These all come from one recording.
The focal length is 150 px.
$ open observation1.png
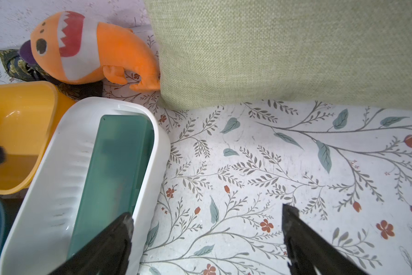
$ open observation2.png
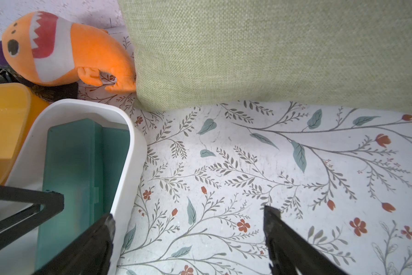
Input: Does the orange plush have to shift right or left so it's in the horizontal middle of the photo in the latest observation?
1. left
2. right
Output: 2
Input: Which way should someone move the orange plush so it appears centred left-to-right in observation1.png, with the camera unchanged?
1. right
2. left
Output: 1
